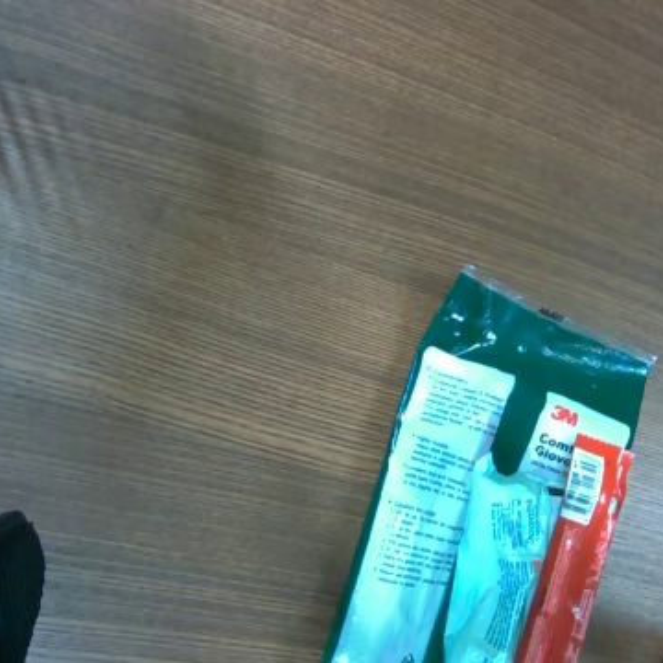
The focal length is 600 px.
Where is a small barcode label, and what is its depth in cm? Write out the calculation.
Pixel: (586, 476)
Edges: (576, 523), (590, 454)
Size in pixels = √((590 − 576)² + (523 − 454)²) = 70 px
Real size ≈ 3.2 cm
Depth = focal length × real size ÷ size in pixels = 600 × 3.2 ÷ 70 = 27.4 cm
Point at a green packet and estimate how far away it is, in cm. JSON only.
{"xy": [520, 383], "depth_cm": 31.3}
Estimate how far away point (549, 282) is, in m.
0.338
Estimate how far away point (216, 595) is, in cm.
27.8
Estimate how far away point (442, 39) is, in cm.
32.9
